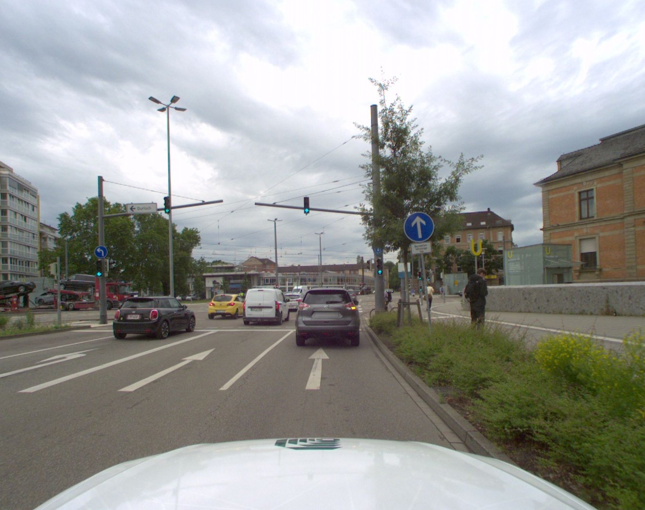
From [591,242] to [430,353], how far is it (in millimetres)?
35376

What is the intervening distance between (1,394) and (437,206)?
1051cm

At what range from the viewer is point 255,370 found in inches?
297

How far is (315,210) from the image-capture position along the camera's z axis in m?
20.3

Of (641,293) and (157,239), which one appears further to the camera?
(157,239)

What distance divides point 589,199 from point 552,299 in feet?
69.5

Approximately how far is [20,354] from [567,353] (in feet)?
37.8

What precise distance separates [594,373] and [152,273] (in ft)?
272

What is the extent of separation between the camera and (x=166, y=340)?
495 inches

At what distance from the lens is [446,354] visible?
6.02 metres

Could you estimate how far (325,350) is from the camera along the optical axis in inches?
403

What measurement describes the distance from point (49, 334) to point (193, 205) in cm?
858

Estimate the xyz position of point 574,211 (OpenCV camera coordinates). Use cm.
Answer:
(2190, -363, 3644)

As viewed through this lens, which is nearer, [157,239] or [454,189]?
[454,189]

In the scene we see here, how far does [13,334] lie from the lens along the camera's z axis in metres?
12.9

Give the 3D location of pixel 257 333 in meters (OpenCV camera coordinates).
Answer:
(-2.51, 2.93, 14.69)

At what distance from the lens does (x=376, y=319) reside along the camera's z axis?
50.1 feet

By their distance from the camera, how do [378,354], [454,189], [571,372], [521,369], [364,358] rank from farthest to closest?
1. [454,189]
2. [378,354]
3. [364,358]
4. [521,369]
5. [571,372]

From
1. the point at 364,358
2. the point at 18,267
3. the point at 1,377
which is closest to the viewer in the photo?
the point at 1,377

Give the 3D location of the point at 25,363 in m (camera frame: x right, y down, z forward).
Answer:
(-6.52, 2.32, 8.17)

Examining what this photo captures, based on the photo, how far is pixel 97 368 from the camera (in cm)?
762

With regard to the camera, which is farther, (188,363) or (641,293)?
(641,293)

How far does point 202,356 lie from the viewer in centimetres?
929
